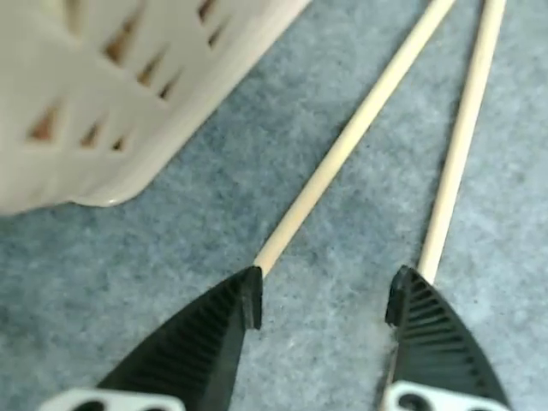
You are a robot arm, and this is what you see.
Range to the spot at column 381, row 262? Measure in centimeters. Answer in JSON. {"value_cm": 13.1}
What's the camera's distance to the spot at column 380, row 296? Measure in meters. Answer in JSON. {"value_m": 0.132}
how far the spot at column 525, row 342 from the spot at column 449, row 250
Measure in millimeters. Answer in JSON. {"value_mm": 46}
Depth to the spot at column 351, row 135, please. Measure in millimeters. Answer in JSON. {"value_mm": 123}
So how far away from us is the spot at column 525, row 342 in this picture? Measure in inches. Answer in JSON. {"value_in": 5.4}
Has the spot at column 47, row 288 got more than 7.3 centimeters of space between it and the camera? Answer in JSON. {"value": true}
